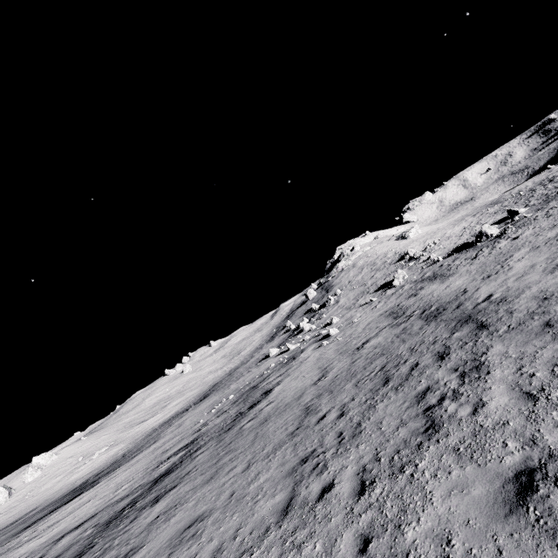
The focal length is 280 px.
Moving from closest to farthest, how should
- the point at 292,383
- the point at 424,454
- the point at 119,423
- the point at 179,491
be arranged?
1. the point at 424,454
2. the point at 179,491
3. the point at 292,383
4. the point at 119,423

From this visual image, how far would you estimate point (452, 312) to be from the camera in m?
14.1

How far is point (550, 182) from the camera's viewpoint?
38.5 m

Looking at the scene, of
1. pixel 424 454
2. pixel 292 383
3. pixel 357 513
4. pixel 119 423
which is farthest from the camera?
pixel 119 423

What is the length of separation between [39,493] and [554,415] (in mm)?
62302

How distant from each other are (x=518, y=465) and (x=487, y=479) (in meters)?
0.55

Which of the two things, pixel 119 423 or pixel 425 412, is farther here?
pixel 119 423

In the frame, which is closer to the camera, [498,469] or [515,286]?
[498,469]

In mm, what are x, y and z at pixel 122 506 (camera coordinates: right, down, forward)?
(-8142, 11817, 14516)

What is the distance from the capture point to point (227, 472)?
1116 centimetres

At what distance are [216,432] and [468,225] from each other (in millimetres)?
47491

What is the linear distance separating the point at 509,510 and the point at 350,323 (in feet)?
83.8

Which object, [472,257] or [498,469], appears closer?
[498,469]

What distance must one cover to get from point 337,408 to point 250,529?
5124mm

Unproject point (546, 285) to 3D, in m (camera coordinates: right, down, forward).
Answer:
(10.37, 0.25, 10.83)

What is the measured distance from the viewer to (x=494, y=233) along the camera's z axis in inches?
1134

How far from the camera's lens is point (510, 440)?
5.21 m

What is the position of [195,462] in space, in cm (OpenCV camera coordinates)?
(-436, 961, 1460)

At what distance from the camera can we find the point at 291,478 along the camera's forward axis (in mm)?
8148

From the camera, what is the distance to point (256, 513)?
747 cm

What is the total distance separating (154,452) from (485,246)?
35.0m

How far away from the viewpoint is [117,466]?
3027cm

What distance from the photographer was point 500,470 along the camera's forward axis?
4.78 m
